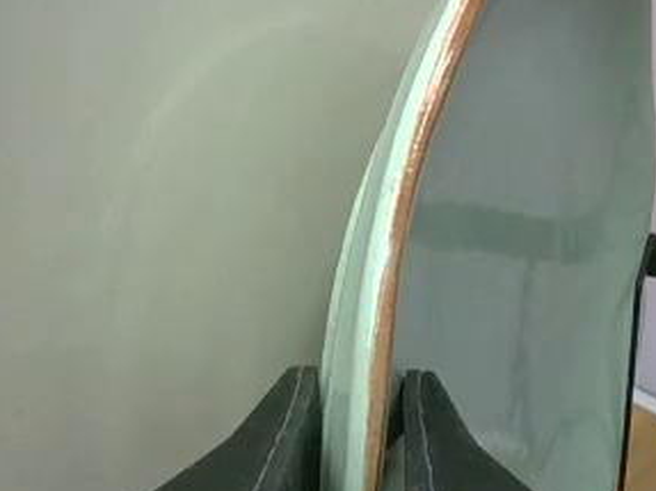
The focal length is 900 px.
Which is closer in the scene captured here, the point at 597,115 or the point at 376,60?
the point at 376,60

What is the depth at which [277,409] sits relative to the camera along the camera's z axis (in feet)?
0.400

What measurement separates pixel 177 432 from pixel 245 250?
31mm

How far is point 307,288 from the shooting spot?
6.50 inches

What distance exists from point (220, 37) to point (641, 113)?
14.9 centimetres

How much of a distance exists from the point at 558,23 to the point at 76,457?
0.456ft

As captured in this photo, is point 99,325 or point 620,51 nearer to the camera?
point 99,325

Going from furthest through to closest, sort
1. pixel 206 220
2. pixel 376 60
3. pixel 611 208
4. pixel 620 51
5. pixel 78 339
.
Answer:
pixel 611 208 > pixel 620 51 > pixel 376 60 > pixel 206 220 > pixel 78 339

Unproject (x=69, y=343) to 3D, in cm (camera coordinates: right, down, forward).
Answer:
(-3.3, 1.3, 11.7)

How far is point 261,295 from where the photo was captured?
0.504 ft

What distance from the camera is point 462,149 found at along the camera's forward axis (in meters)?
0.183

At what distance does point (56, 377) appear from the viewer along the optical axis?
115 millimetres

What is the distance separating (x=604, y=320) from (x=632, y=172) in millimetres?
44

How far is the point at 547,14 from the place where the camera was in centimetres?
19.2

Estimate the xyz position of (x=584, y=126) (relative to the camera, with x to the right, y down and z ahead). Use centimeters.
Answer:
(6.5, -3.0, 22.4)

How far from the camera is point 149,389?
0.433 feet

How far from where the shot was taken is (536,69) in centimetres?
19.8

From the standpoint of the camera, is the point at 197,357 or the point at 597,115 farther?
the point at 597,115

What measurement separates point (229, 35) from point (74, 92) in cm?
3.3

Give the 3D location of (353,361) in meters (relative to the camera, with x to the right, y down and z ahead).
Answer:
(0.004, 0.016, 0.121)

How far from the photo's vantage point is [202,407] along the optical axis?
0.470ft

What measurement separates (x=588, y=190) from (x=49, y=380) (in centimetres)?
16.4

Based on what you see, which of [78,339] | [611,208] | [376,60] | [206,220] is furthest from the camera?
[611,208]
